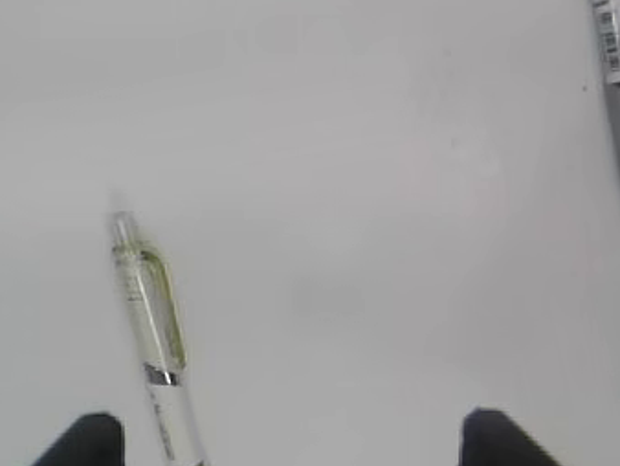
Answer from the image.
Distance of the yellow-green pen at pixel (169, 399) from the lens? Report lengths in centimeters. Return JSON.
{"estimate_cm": 31.7}

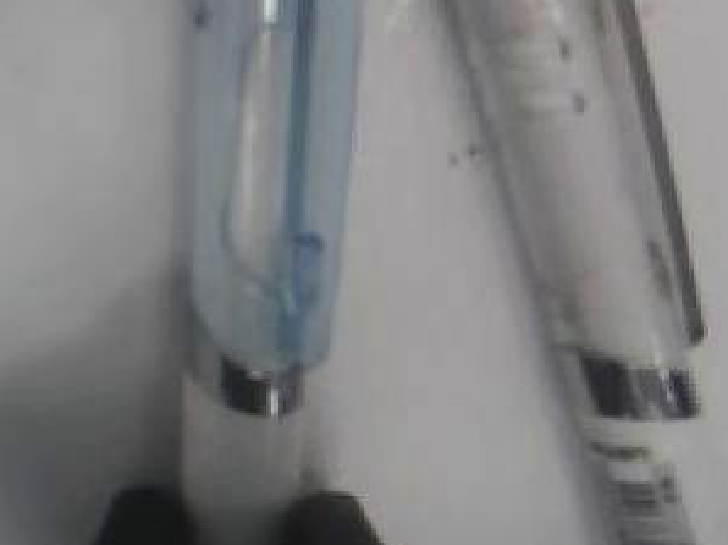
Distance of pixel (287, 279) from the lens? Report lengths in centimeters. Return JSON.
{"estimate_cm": 10.6}

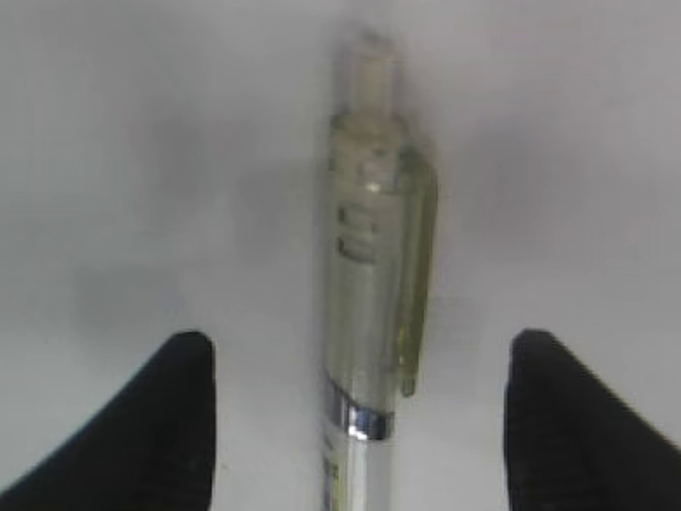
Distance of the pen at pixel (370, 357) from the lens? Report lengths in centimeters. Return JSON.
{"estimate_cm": 13.0}

